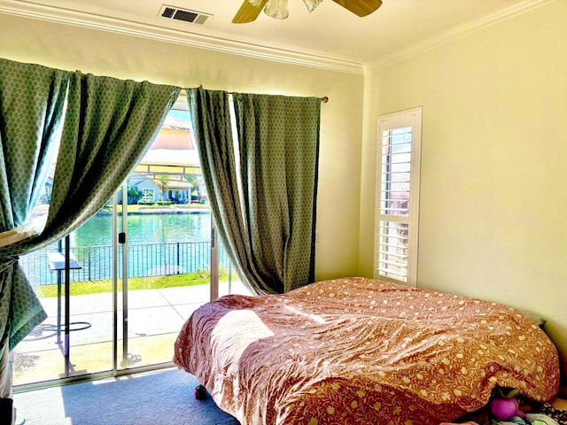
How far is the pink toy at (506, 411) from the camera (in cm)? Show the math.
Endpoints: (490, 410), (520, 410)
Physical size ≈ 14.3 cm
Size in the image = 520 − 490 = 30 px
Focal length ≈ 430 px
Distance = focal length × physical size / size in the image = 430 × 14.3 / 30 = 205.0 cm
